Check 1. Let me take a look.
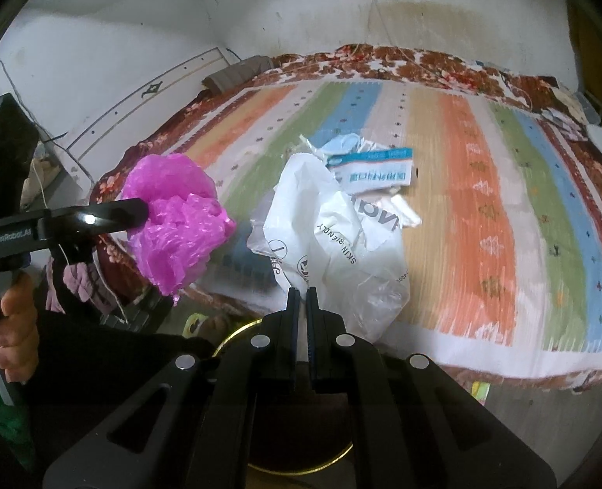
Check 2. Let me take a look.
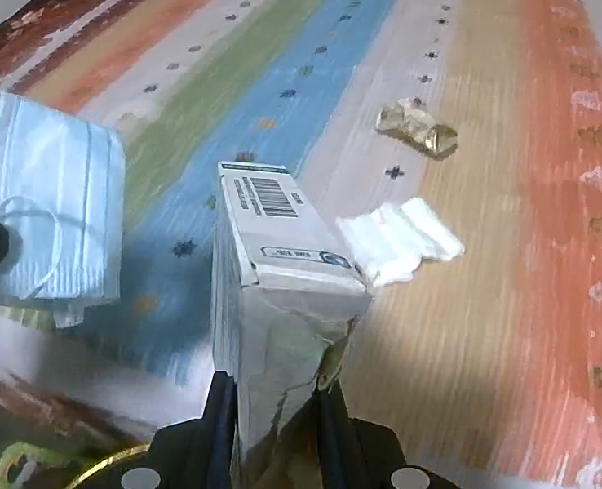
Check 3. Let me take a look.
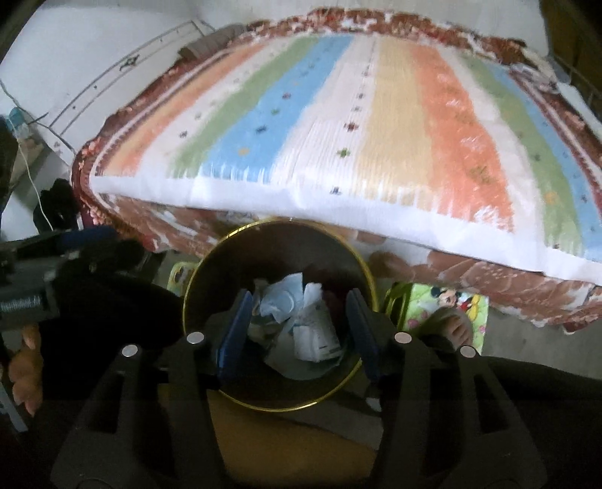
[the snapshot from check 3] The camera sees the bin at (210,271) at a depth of 318 mm.
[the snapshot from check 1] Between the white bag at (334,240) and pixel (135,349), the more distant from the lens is pixel (135,349).
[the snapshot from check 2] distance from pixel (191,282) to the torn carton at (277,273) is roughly 290 mm
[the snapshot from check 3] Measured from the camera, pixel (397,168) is 243 mm away.
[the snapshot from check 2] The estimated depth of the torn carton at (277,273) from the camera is 87 mm.
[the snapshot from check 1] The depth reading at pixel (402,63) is 762 mm.
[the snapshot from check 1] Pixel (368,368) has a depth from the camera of 64 mm.
